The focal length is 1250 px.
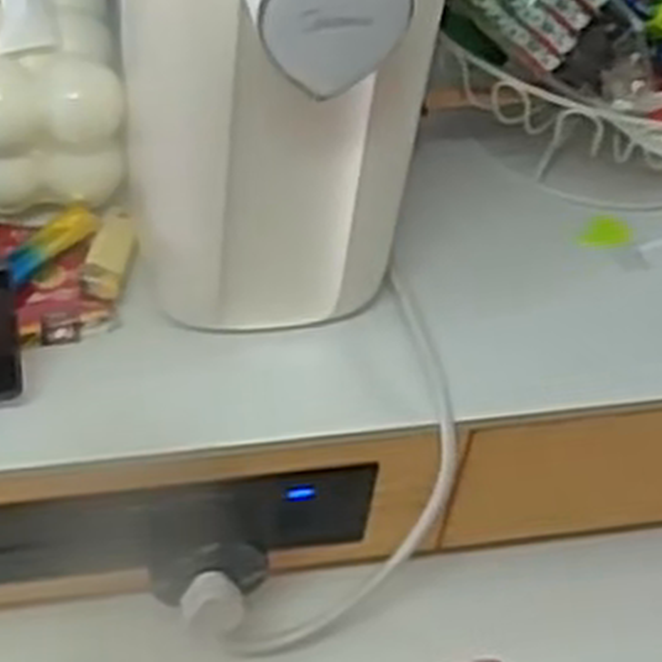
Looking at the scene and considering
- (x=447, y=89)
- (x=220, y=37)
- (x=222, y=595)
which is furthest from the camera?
(x=447, y=89)

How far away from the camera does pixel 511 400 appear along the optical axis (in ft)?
2.56

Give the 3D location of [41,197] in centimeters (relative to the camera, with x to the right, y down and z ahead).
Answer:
(-16.8, -7.7, 71.1)

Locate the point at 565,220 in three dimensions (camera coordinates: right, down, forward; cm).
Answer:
(14.3, -6.8, 78.1)

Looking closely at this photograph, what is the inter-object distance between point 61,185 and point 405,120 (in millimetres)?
219

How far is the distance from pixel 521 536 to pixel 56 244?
0.33m

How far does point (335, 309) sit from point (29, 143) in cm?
19.5

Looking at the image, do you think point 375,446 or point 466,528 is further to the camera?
point 466,528

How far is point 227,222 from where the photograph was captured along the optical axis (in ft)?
2.04

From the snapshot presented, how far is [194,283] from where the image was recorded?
655mm

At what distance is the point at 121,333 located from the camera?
687mm

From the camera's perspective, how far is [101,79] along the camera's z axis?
68.1 cm

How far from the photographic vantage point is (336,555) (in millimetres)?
711

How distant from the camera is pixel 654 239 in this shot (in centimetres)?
77.7

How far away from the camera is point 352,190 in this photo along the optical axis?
0.63 meters

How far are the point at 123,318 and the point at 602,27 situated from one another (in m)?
0.30

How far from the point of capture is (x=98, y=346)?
26.83 inches

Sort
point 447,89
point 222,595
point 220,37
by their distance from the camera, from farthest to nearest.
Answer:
point 447,89
point 222,595
point 220,37

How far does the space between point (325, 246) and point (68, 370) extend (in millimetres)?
154

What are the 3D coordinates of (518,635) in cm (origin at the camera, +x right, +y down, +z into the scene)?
(11.1, 18.1, 78.9)

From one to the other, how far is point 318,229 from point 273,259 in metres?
0.03

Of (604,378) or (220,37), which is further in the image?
(604,378)
